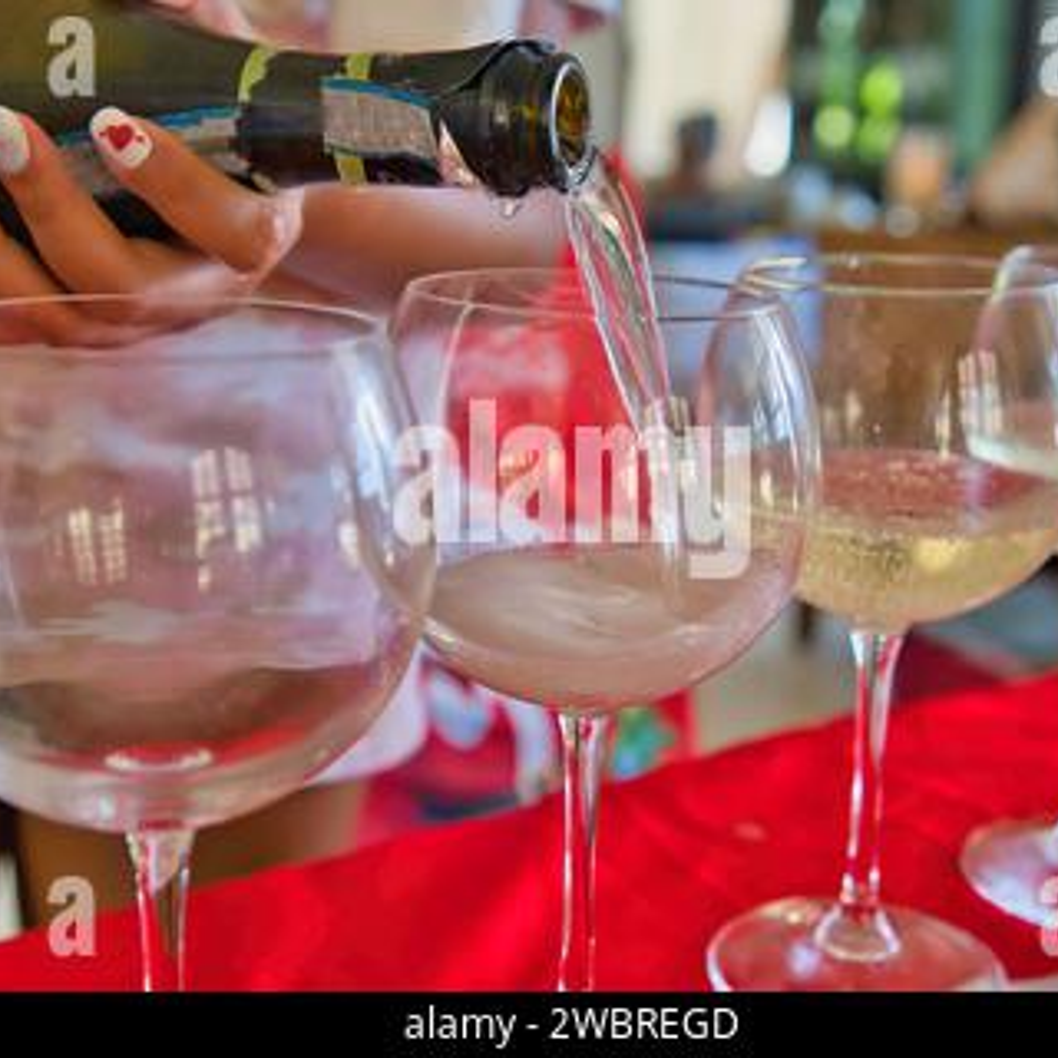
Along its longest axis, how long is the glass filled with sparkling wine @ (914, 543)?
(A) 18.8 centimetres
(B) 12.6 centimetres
(A) 18.8 centimetres
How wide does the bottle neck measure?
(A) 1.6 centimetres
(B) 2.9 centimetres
(B) 2.9 centimetres
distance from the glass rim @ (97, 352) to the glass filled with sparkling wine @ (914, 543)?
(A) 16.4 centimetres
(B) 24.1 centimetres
(B) 24.1 centimetres
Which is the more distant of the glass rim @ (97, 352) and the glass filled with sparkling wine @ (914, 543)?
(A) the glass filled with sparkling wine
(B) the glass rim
(A) the glass filled with sparkling wine
